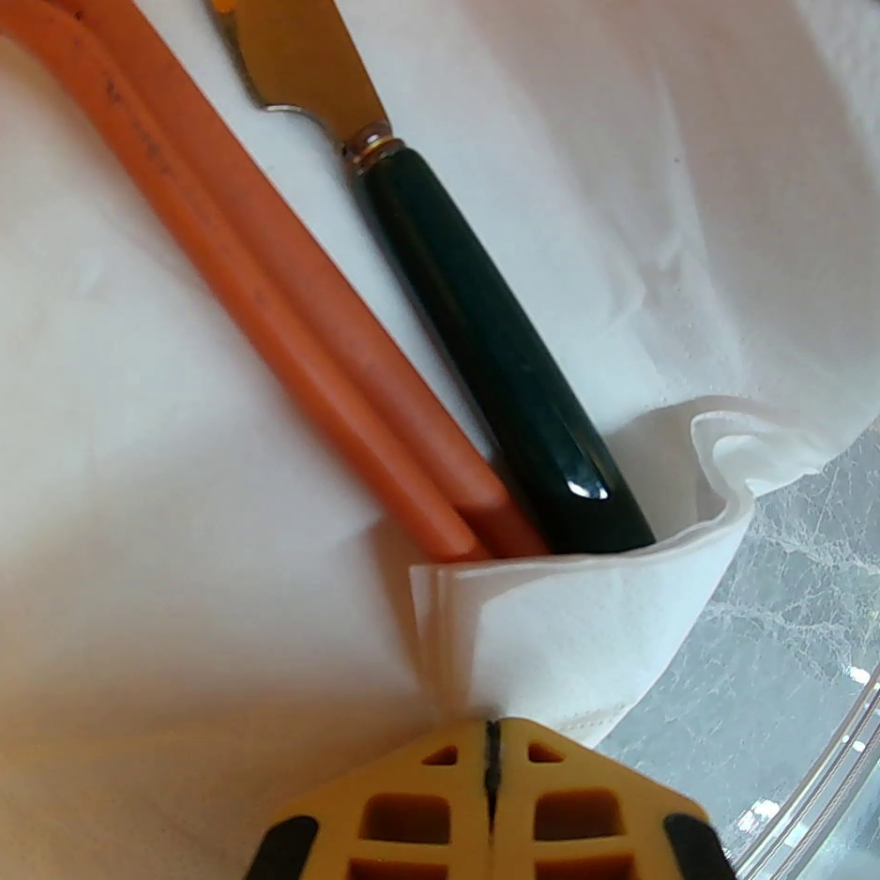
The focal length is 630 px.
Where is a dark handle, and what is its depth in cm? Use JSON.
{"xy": [584, 508], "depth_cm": 8.6}
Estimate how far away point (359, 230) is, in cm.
7.8
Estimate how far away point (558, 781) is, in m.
0.065
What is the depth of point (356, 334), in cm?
7.4
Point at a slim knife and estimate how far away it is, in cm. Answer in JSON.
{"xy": [276, 10], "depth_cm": 6.4}
